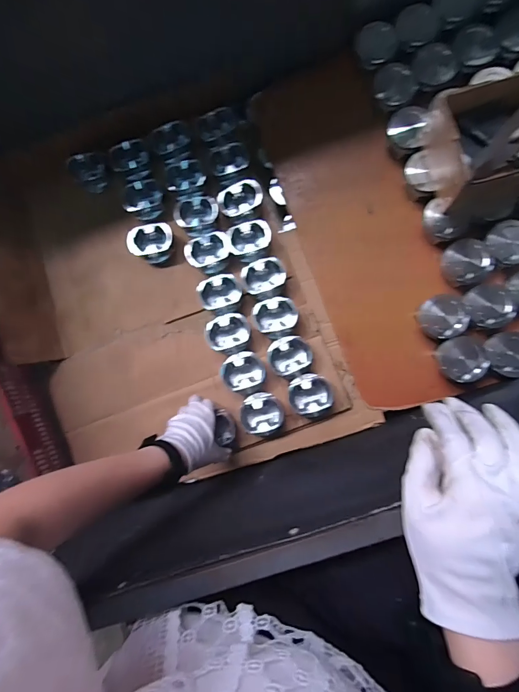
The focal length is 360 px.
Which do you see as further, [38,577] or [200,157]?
[200,157]

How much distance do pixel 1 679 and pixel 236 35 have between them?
860 millimetres

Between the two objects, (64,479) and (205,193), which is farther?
(205,193)

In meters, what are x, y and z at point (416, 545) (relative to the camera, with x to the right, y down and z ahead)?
(0.119, 0.151, 0.273)

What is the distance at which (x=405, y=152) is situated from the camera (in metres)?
0.648

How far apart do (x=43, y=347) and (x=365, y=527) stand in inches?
25.96

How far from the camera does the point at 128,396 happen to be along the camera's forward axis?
71.0cm

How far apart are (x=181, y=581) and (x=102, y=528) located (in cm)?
28.1

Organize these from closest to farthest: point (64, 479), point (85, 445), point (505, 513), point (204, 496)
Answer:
point (505, 513)
point (64, 479)
point (204, 496)
point (85, 445)

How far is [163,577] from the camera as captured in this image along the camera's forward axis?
0.310 metres

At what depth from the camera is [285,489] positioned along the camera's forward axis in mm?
442

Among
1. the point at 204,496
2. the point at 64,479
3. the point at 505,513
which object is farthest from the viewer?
the point at 204,496

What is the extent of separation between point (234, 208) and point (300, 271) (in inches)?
6.75

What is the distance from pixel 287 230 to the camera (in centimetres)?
69.5

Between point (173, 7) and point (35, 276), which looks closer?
point (173, 7)

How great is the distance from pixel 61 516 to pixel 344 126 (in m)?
0.795

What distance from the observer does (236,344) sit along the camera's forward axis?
2.179 ft

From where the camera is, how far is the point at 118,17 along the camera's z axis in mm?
574

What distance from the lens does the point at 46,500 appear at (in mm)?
319

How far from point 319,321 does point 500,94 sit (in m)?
0.435

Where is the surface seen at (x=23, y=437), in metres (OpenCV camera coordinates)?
(-0.608, 0.236, 0.934)

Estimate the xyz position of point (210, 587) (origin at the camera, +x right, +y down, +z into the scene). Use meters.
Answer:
(-0.040, 0.201, 0.300)

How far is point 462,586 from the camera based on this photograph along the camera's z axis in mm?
256
